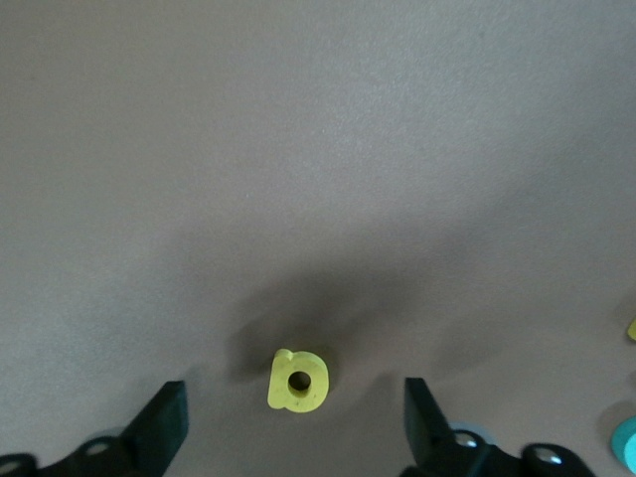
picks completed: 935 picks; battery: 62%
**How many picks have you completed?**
935 picks

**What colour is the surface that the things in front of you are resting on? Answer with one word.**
Grey

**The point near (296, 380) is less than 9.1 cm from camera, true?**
no

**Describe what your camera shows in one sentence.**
A small yellow piece shaped like a letter with a round hole lies on a plain grey surface between two black gripper fingers, with bits of yellow and teal objects at the right edge.

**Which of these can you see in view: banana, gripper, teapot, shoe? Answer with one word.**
Gripper

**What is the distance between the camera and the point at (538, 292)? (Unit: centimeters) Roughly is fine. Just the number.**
16

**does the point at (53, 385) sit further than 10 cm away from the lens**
yes

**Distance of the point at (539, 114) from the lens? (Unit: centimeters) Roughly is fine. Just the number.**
16

